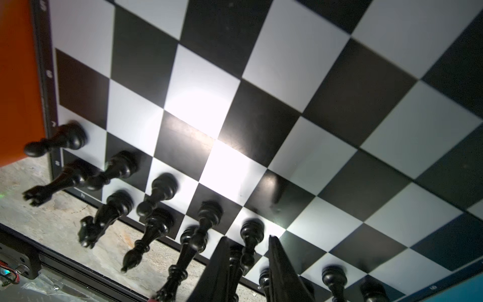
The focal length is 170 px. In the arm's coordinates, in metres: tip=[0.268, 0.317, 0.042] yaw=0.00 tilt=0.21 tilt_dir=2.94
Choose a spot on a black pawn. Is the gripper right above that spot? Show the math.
Black pawn: at (252, 234)
Spot straight below the gripper: (251, 219)
Gap right in the image: about 0.002 m
Gap up in the image: about -0.006 m
Image right, in the arm's axes = (cos(yaw), sin(yaw)) = (cos(0.00), sin(0.00)) = (1.000, 0.000)
Image up, in the arm's axes = (-sin(yaw), cos(yaw)) = (0.000, 1.000)
Move = gap right * image right + gap up * image up = 0.002 * (1.000, 0.000) + (-0.006) * (0.000, 1.000) = (0.002, -0.006) m
Goal = tip + move = (0.268, 0.317) + (0.002, -0.006) = (0.270, 0.311) m
Length of the move = sqrt(0.002^2 + (-0.006)^2) = 0.006 m
Lined up (within 0.02 m)? 0.006 < 0.02, so yes
